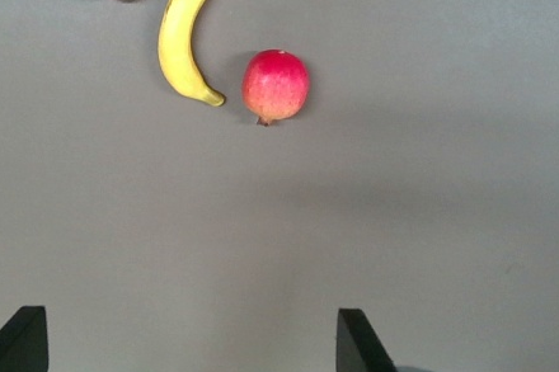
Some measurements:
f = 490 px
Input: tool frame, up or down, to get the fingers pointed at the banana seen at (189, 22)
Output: It's up.
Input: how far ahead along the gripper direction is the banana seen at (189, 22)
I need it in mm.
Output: Around 410 mm forward.
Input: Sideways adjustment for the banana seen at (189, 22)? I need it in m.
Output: I'd say 0.027 m to the left.
